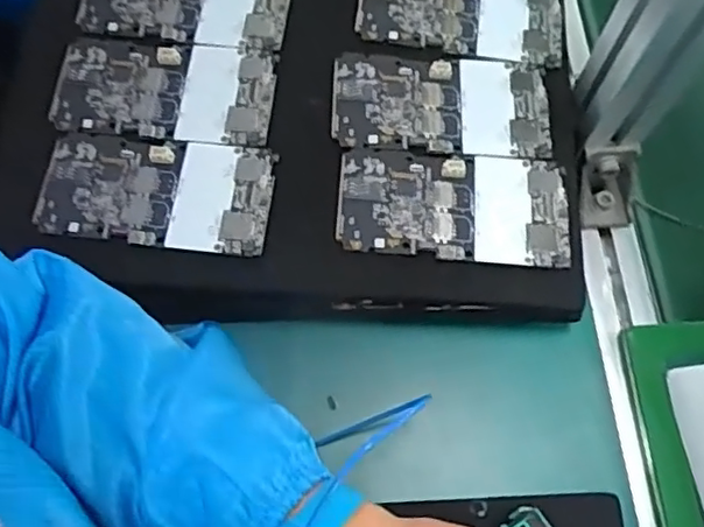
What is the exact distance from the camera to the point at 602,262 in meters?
0.465

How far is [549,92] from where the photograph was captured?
43.5 cm

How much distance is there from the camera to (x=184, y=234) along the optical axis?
1.284ft

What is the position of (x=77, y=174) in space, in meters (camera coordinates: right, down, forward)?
(-0.161, -0.052, 0.410)

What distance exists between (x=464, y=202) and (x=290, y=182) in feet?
0.331

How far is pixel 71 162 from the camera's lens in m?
0.410

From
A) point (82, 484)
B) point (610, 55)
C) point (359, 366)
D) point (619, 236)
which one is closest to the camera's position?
point (82, 484)

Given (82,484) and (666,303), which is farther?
(666,303)

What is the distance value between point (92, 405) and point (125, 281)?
0.076 meters

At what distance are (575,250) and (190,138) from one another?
233 millimetres

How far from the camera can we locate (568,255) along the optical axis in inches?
15.57

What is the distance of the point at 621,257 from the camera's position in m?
0.471

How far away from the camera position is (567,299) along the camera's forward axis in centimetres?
39.5

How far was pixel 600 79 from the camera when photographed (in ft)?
1.306

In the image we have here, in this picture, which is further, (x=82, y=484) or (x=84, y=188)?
(x=84, y=188)

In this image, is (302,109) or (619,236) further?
(619,236)

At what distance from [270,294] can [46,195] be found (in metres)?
0.143

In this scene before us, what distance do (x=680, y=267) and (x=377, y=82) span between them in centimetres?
23.8

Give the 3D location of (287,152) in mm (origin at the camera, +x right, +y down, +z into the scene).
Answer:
(-38, -65, 407)

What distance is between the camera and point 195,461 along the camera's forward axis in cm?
32.2

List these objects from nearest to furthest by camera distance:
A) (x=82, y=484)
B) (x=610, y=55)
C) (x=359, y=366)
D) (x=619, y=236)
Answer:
(x=82, y=484), (x=610, y=55), (x=359, y=366), (x=619, y=236)

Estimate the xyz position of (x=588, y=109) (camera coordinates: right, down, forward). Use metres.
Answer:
(0.140, -0.092, 0.415)

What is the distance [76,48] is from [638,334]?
386mm
